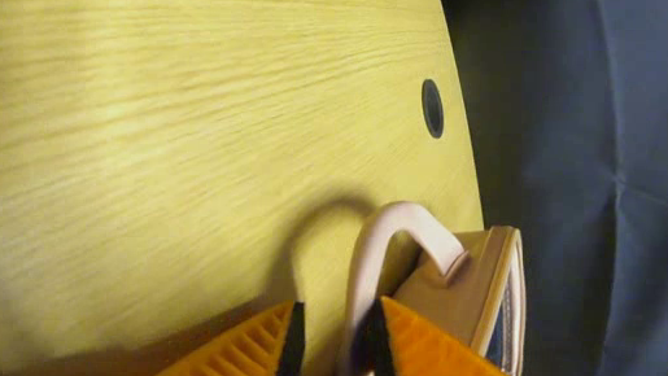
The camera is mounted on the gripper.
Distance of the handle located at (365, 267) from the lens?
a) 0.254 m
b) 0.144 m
b)
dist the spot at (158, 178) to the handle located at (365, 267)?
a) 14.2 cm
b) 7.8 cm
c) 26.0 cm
b)
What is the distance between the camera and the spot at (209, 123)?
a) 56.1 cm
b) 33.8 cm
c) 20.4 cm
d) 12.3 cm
d)
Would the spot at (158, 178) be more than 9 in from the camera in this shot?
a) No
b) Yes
a)
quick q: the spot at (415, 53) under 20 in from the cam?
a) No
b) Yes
b)
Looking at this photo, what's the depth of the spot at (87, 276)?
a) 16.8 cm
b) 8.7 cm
b)
